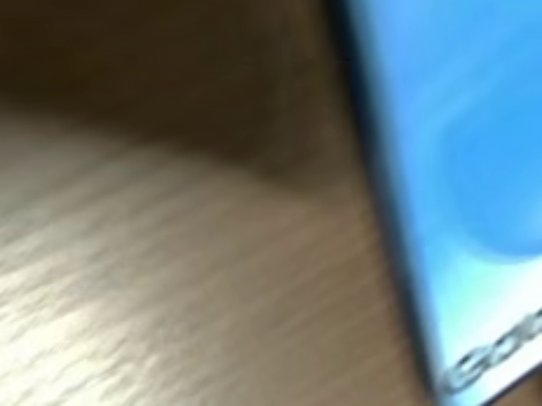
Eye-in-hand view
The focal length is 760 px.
Say the depth of the surface at 310,113. Report lengths in centimetres. The depth is 12.0 cm.
Estimate how far from the lens the surface at 458,188 is. Report lengths in centimetres. Roughly 13.4 cm from the viewpoint.
What is the depth value of the surface at 383,296? Report lengths in centimetres. 14.4 cm, roughly.
